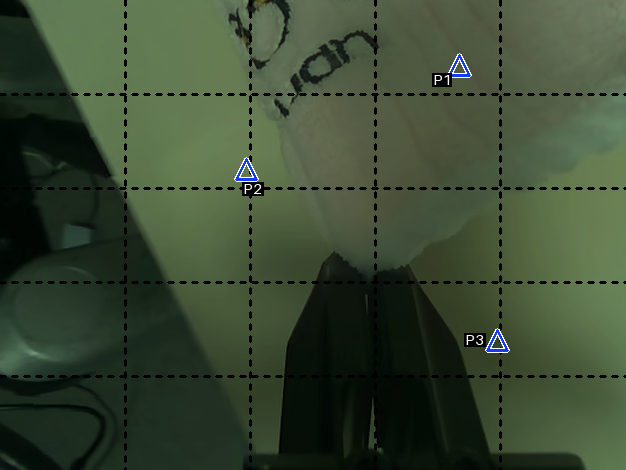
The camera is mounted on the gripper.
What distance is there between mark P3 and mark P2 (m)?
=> Approximately 0.098 metres
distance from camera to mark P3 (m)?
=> Approximately 0.134 metres
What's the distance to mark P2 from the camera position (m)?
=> Approximately 0.159 metres
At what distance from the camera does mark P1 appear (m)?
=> Approximately 0.110 metres
